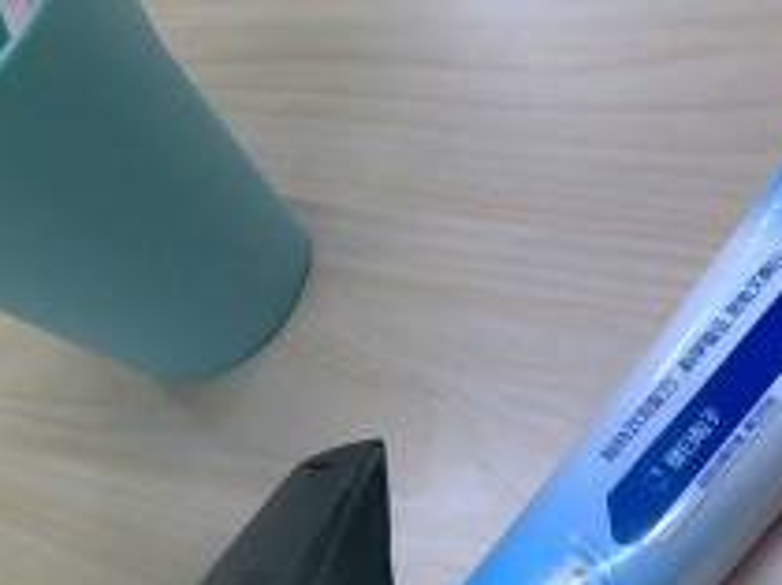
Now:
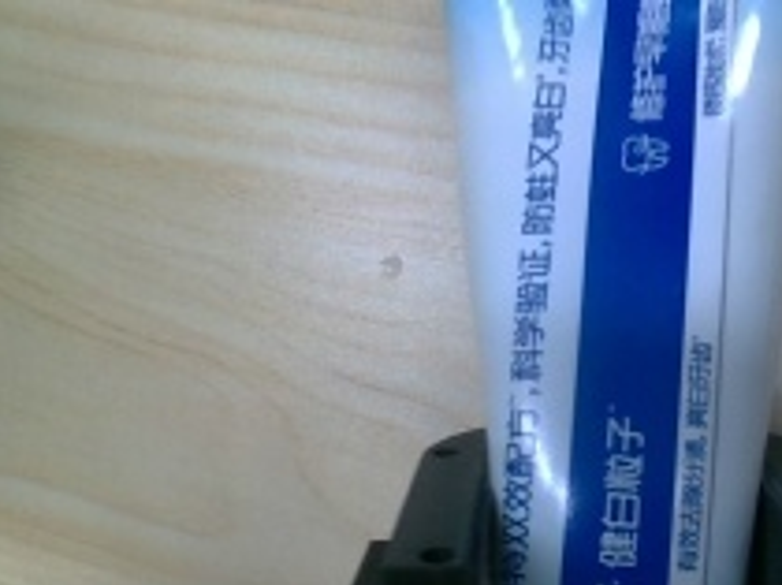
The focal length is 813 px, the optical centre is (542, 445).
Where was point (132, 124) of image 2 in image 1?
[405, 266]
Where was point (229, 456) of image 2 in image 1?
[431, 446]
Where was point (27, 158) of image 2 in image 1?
[338, 282]
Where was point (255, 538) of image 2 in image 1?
[439, 495]
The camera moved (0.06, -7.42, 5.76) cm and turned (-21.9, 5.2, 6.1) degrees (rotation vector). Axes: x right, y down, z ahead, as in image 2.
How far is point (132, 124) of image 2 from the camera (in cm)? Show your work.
In image 1: (405, 266)
Lens distortion: small
With the camera's turn undone = (405, 266) rotated by (21.9, -5.2, -6.1) degrees = (254, -94)
Parallax in y = -94 - 124 = -218 px
Pixels from centre = -94 - 445 = -539 px
Depth = (focal length * move down - pixels from centre * move ahead) / parallax = (813 * (-7.42) - (-539) * 5.76) / (-218) = (-6032.46 - (-3104.64)) / (-218) = -2927.82 / (-218) = 13.4 cm
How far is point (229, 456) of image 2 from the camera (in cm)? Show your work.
In image 1: (431, 446)
Lens distortion: small
With the camera's turn undone = (431, 446) rotated by (21.9, -5.2, -6.1) degrees = (326, 135)
Parallax in y = 135 - 456 = -321 px
Pixels from centre = 135 - 445 = -310 px
Depth = (focal length * move down - pixels from centre * move ahead) / parallax = (813 * (-7.42) - (-310) * 5.76) / (-321) = (-6032.46 - (-1785.6)) / (-321) = -4246.86 / (-321) = 13.2 cm
